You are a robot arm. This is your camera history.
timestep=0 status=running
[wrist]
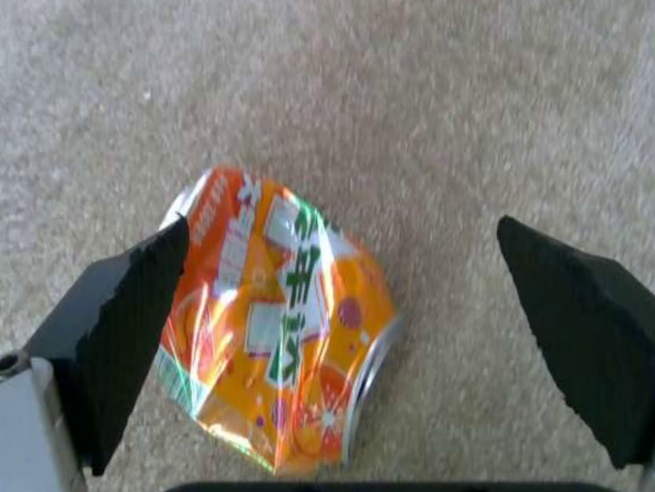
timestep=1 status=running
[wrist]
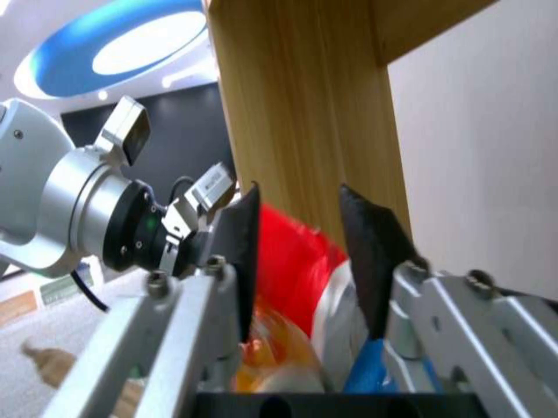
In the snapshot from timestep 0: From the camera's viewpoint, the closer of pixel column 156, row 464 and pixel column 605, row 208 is pixel column 156, row 464.
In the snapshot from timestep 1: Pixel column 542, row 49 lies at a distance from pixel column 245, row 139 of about 0.651 m.
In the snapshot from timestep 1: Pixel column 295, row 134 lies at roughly 0.565 m from the camera.
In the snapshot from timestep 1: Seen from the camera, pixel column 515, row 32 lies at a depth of 0.633 m.
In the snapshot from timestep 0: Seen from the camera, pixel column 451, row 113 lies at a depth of 0.275 m.
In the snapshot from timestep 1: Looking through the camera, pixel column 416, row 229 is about 0.996 m away.
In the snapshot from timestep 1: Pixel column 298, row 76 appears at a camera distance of 0.566 m.
